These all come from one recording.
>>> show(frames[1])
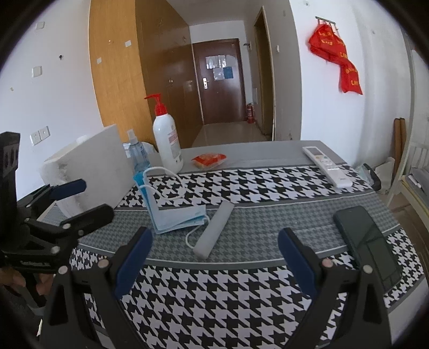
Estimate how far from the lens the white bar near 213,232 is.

224 millimetres

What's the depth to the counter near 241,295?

152 millimetres

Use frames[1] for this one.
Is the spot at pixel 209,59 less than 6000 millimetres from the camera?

yes

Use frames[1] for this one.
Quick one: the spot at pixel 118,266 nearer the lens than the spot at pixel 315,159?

yes

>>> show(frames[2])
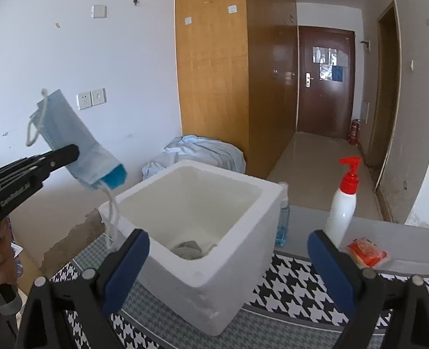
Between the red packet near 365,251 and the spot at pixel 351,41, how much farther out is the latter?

1964 millimetres

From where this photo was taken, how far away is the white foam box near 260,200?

228 millimetres

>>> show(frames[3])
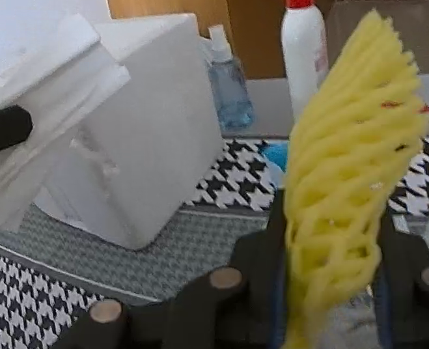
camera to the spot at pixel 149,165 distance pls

352 millimetres

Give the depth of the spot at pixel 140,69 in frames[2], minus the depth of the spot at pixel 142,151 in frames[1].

707 millimetres

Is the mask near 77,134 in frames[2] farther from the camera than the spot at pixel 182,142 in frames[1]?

no

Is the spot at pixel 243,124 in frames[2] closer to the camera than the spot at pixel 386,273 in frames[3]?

no

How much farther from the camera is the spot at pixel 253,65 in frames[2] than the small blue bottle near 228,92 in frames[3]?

746 millimetres

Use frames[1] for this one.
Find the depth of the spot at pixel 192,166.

422 millimetres

